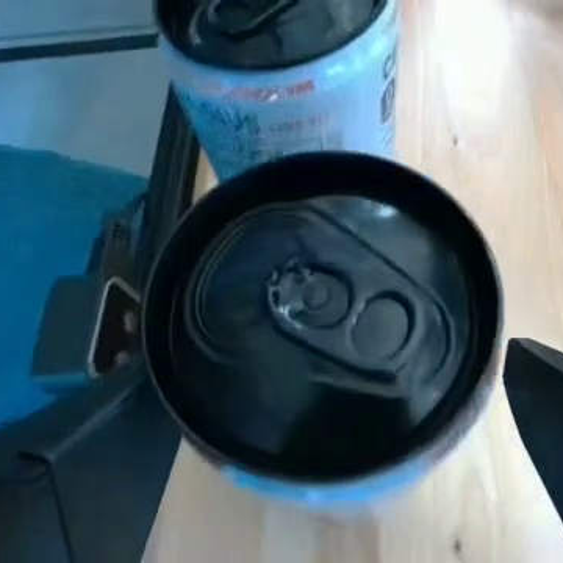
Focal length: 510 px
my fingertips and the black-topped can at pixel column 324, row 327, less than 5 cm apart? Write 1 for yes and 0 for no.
1

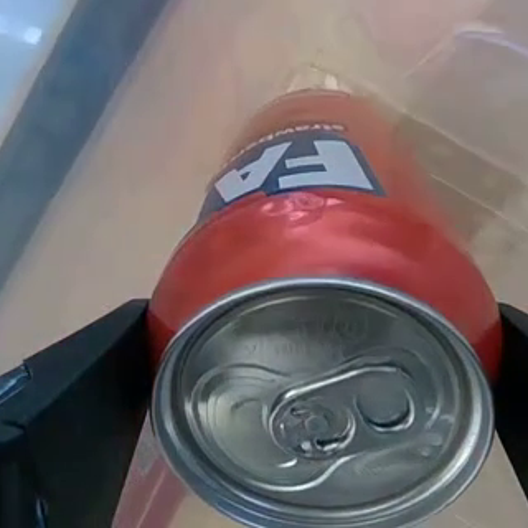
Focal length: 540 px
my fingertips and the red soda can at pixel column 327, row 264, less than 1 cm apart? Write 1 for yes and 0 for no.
0

